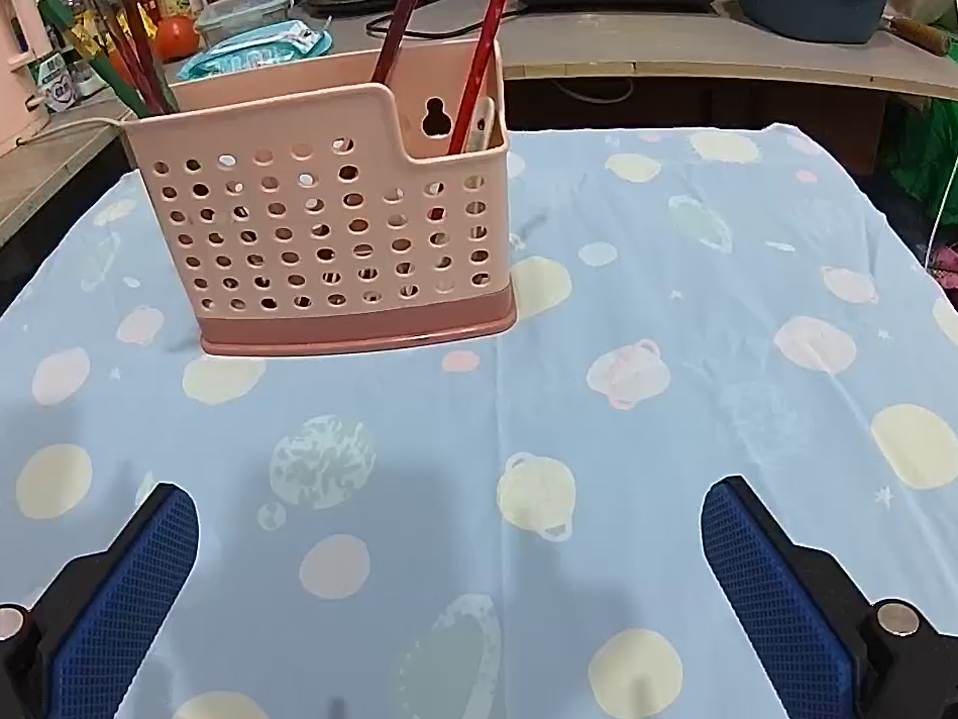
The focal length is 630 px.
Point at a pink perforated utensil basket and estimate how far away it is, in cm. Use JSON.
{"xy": [321, 217], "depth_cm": 29.3}
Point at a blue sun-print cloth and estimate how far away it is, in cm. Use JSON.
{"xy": [449, 645], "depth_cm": 21.1}
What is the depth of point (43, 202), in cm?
51.1
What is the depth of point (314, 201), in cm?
29.2
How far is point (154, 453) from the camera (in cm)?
29.4
